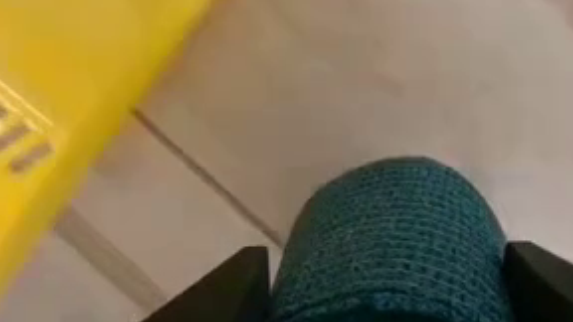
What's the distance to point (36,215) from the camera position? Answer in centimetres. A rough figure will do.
The camera is 13 centimetres from point (36,215).
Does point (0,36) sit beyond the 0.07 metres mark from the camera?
Yes.
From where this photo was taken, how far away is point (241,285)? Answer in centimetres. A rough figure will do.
Approximately 9 centimetres.
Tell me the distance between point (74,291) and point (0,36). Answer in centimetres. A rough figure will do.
I'd say 7 centimetres.
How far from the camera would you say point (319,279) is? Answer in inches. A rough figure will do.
Roughly 4 inches.
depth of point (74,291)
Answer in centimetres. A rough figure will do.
The camera is 19 centimetres from point (74,291).
